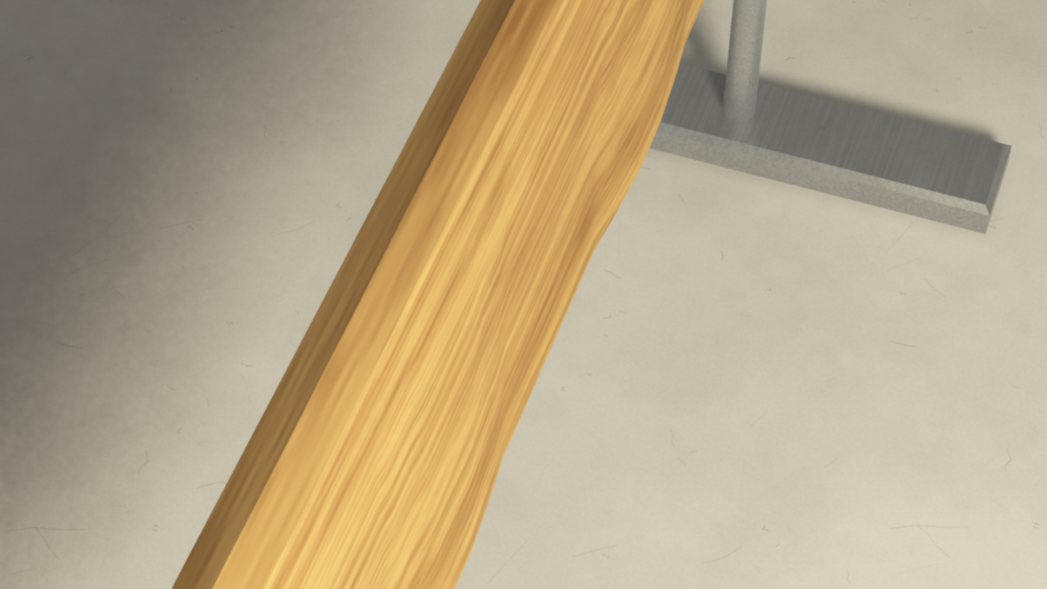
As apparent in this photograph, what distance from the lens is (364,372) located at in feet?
1.465

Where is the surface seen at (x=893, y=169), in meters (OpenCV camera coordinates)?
(0.108, -0.037, 0.790)

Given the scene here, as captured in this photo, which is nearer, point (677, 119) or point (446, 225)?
point (446, 225)

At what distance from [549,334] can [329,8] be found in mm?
306

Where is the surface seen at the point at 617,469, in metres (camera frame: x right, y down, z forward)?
(0.025, 0.047, 0.732)

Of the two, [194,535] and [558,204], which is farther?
[194,535]

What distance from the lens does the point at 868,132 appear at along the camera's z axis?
0.800 m

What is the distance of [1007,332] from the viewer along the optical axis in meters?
0.765

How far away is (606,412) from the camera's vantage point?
29.31 inches

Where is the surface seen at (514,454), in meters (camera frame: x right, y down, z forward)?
(-0.003, 0.044, 0.734)

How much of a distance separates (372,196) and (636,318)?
0.090 m

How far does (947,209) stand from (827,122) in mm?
46

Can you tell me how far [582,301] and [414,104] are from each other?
3.68 inches

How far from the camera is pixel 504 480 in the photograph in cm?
72.9

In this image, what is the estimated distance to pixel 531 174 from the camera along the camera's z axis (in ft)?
1.706

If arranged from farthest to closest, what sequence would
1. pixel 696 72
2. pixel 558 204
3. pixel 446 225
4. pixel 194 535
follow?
pixel 696 72 > pixel 194 535 > pixel 558 204 > pixel 446 225

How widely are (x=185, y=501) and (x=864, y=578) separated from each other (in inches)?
7.17

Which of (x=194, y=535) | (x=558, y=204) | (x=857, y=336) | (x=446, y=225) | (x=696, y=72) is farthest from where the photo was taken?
(x=696, y=72)

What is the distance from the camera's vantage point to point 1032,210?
2.612 feet

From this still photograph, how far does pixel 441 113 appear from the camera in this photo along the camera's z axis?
0.485 meters

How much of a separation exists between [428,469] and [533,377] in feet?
0.239

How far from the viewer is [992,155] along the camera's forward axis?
0.794m
